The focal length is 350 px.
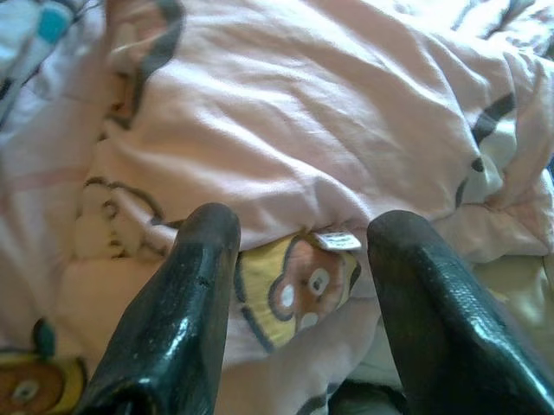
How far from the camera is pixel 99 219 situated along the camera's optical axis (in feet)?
0.568

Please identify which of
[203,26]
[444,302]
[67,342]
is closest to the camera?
[444,302]

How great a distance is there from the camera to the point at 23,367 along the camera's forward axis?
0.753ft

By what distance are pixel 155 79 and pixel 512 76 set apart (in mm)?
198

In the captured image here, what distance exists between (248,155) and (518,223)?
199mm

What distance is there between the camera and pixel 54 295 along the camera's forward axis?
20.6cm

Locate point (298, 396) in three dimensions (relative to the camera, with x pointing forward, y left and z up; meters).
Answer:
(0.206, -0.013, -0.108)

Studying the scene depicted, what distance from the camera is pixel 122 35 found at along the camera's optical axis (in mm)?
169

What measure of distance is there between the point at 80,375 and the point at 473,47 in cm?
31.8

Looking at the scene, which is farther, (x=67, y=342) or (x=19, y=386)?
(x=19, y=386)

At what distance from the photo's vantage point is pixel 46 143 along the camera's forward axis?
0.224 meters

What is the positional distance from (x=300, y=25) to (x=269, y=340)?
0.501 feet

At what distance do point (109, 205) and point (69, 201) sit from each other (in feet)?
0.204

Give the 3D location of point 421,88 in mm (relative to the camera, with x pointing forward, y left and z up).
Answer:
(176, -74, 64)

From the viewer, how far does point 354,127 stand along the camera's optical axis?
0.172 m

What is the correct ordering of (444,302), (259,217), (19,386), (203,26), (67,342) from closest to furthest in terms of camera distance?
(444,302) → (259,217) → (203,26) → (67,342) → (19,386)

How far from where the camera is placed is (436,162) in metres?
0.183

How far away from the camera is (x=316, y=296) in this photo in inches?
6.61

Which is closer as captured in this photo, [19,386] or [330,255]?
[330,255]

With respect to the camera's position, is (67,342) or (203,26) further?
(67,342)

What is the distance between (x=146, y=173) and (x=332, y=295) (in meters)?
0.105

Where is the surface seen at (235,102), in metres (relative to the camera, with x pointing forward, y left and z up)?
(0.157, 0.019, 0.050)

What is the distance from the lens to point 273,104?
16.2cm
